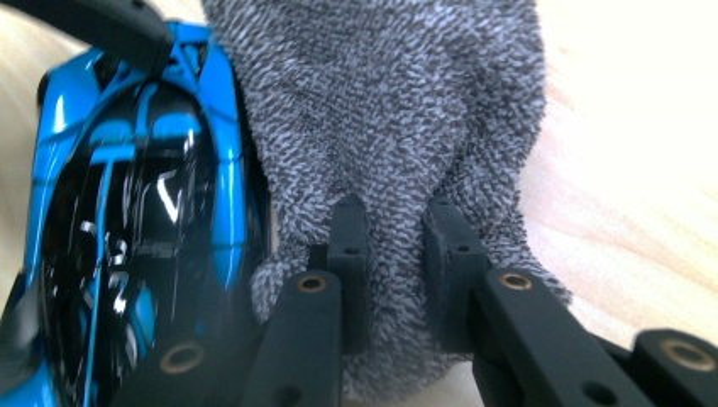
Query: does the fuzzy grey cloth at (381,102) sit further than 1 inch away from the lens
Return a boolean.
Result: true
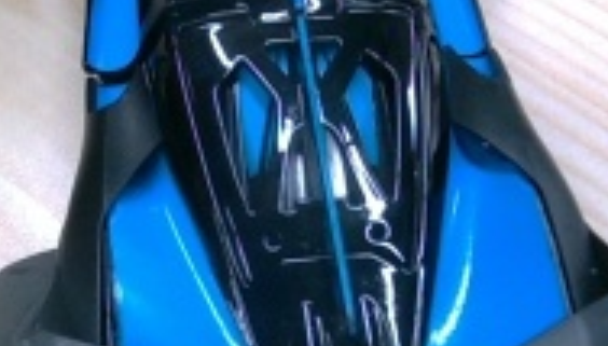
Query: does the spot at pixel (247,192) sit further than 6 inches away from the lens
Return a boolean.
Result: false
